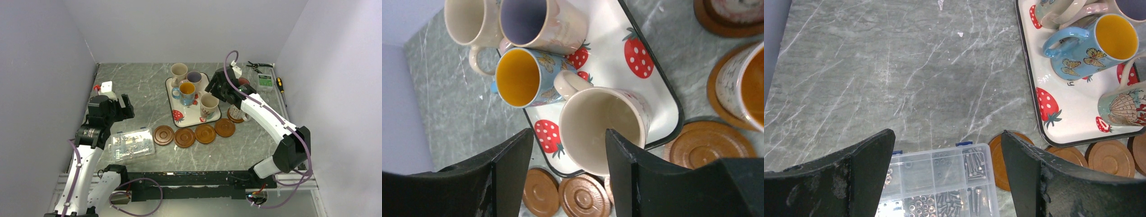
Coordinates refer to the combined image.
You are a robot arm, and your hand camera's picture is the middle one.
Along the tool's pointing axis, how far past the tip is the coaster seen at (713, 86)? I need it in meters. 0.105m
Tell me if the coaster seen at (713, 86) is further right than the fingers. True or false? True
